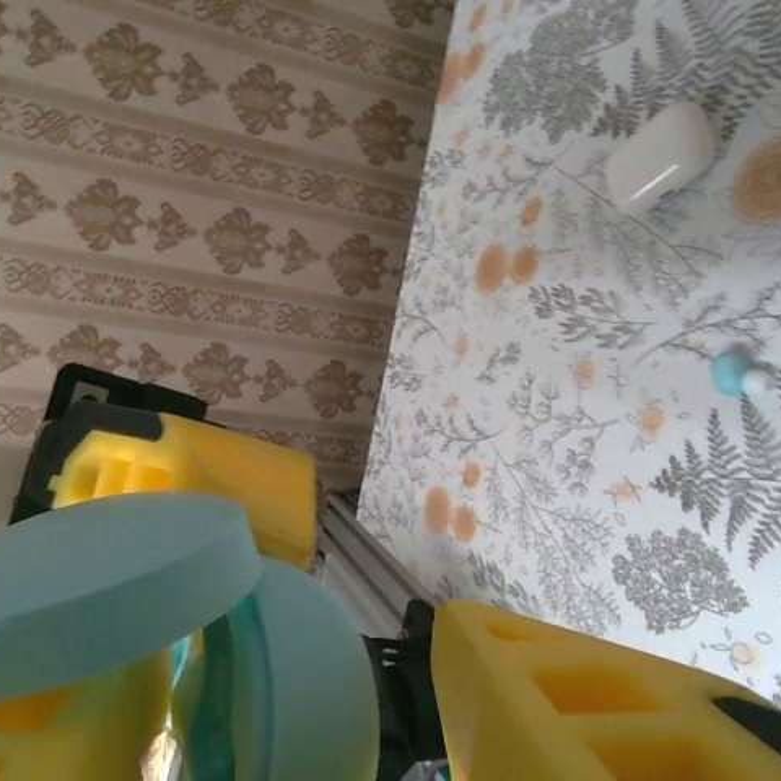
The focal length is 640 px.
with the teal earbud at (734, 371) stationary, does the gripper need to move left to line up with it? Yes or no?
no
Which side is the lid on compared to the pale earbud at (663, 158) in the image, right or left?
left
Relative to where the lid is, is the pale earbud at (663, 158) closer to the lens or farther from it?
farther
